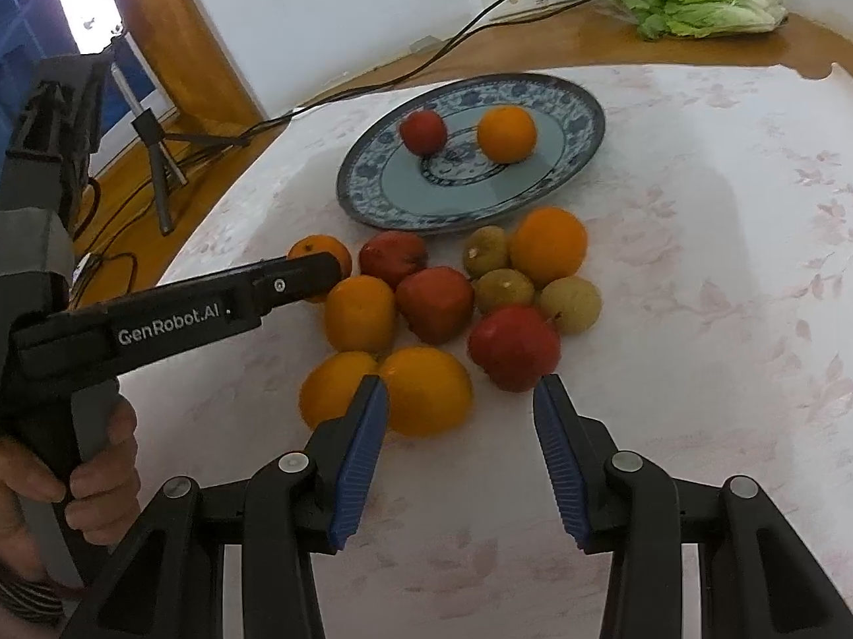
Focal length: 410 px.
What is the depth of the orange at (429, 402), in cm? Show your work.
True span ≈ 3.2 cm
Edge pixels: (418, 346), (436, 434)
Span in the image = sqrt((436 - 418)^2 + (434 - 346)^2) = 90 px
Distance = focal length * true span / span in the image = 410 * 3.2 / 90 = 14.6 cm
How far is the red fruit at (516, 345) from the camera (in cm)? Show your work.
True span ≈ 2.8 cm
Edge pixels: (485, 372), (546, 320)
Span in the image = sqrt((546 - 485)^2 + (372 - 320)^2) = 80 px
Distance = focal length * true span / span in the image = 410 * 2.8 / 80 = 14.3 cm
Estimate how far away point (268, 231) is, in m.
0.281
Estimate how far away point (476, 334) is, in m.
0.145
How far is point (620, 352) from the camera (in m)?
0.150
